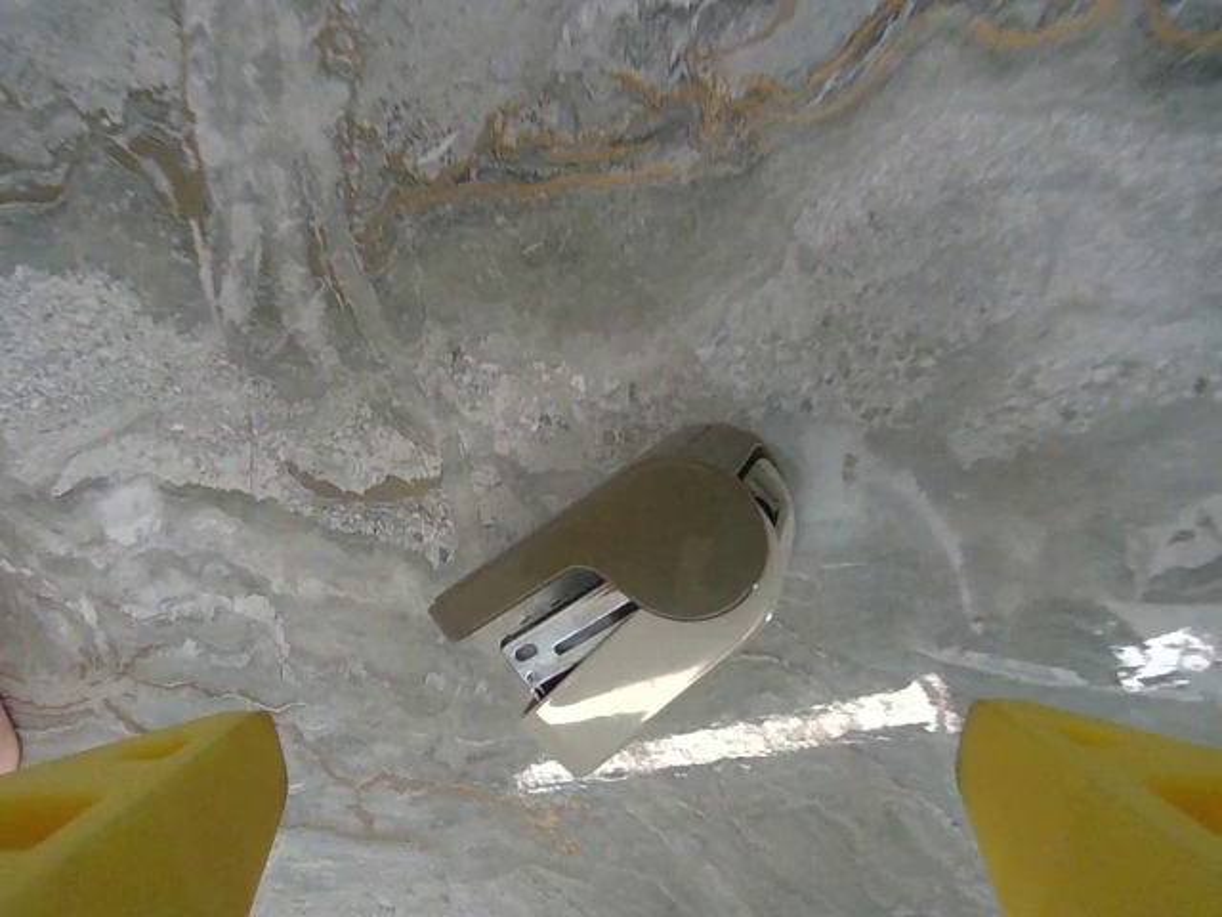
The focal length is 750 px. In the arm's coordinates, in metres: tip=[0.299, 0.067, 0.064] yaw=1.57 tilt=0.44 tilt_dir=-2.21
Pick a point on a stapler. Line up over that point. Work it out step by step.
Stapler: at (634, 591)
Where the gripper would land: (682, 651)
Offset right in the picture ≈ -0.007 m
Offset up in the picture ≈ 0.010 m
Picture right, in the arm's axes = (cos(yaw), sin(yaw)) = (cos(1.57), sin(1.57)) = (0.001, 1.000)
Picture up, in the arm's axes = (-sin(yaw), cos(yaw)) = (-1.000, 0.001)
Move = offset right × picture right + offset up × picture up = -0.007 × (0.001, 1.000) + 0.010 × (-1.000, 0.001) = (-0.010, -0.007) m
New position = tip + move = (0.299, 0.067) + (-0.010, -0.007) = (0.289, 0.060) m
Length of the move = √((-0.010)² + (-0.007)²) = 0.012 m
Lined up before the move (within 0.02 m)? 0.012 < 0.02, so yes
